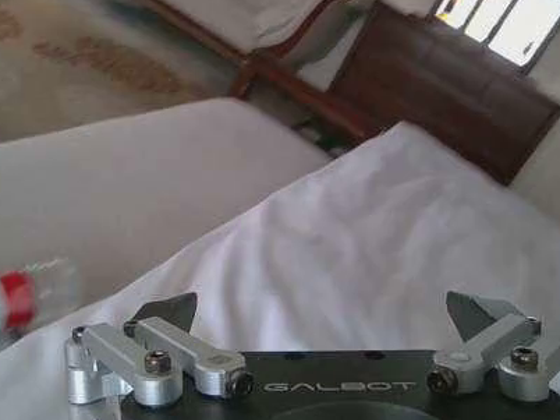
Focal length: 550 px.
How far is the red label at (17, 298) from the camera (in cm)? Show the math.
Actual size: about 5.7 cm
Edge pixels: (15, 272), (21, 326)
Size in pixels = sqrt((21 - 15)^2 + (326 - 272)^2) = 54 px
Distance = focal length * actual size / size in pixels = 550 * 5.7 / 54 = 58.1 cm
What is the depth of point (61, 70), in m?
2.361
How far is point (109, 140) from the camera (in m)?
1.091
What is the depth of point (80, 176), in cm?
93.4
